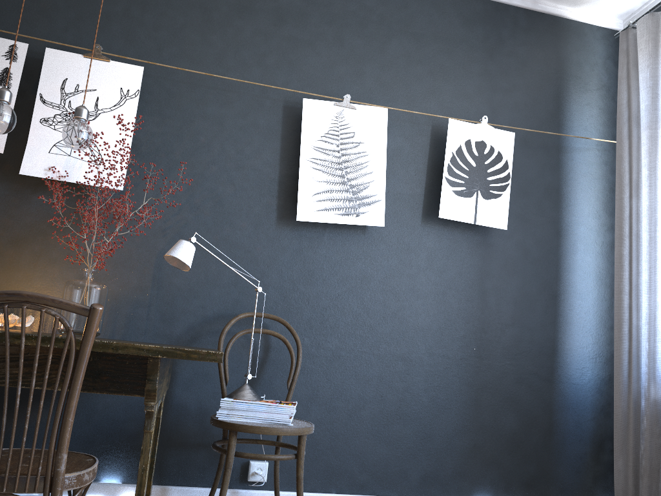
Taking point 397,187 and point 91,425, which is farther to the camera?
point 397,187

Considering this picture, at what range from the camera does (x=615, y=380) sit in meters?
3.02

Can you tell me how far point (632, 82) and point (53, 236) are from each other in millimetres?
3188

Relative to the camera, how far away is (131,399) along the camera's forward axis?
2.69 metres

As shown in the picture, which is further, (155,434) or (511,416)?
(511,416)

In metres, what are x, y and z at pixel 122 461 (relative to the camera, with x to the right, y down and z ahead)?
(-0.96, 0.94, 2.64)

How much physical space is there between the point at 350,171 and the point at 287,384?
1135mm

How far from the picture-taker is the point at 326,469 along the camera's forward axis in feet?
9.32

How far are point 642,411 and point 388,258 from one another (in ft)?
4.80

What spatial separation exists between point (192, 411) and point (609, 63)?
3.21 meters

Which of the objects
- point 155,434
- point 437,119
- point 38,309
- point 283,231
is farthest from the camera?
point 437,119

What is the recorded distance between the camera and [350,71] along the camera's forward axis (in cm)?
319

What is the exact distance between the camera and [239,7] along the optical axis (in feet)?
10.2

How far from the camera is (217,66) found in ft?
9.91

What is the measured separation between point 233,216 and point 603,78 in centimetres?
245

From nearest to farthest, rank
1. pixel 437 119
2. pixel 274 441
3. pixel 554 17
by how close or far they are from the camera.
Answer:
pixel 274 441, pixel 437 119, pixel 554 17

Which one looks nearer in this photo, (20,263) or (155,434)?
(155,434)

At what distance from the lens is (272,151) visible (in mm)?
3020

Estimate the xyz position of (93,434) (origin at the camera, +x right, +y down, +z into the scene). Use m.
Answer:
(-1.09, 0.82, 2.63)

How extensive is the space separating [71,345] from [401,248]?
2.05m

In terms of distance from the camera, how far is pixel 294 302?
2928mm

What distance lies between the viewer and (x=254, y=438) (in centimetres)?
279

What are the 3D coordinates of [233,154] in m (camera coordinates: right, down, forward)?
(-0.50, -0.53, 2.97)
